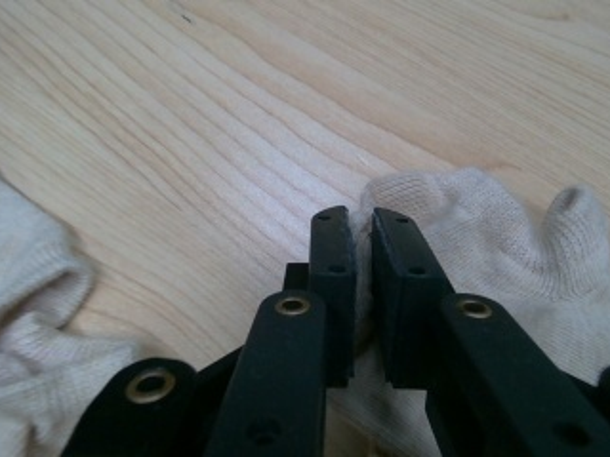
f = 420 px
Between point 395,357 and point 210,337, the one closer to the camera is point 395,357.
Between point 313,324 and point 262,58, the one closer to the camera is point 313,324.
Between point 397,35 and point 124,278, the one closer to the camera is point 124,278.
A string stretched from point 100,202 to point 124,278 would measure 0.027 m.
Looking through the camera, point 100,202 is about 0.128 m away.
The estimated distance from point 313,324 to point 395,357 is 0.021 m.
